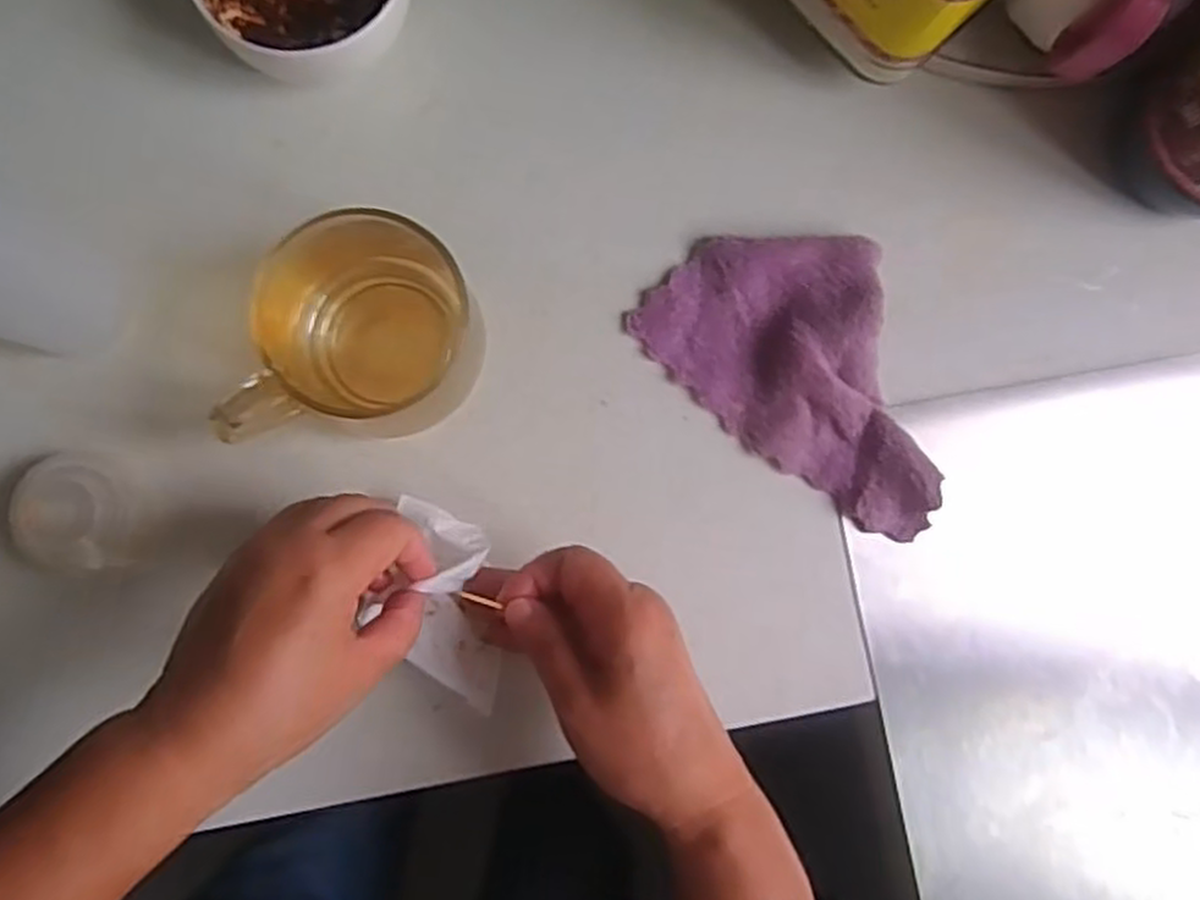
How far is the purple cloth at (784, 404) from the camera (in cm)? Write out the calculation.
Edge pixels: (677, 262), (940, 506)
Physical span ≈ 18.0 cm
Span in pixels = √((940 − 677)² + (506 − 262)²) = 359 px
Focal length ≈ 860 px
Depth = focal length × physical span ÷ span in pixels = 860 × 18.0 ÷ 359 = 43.1 cm
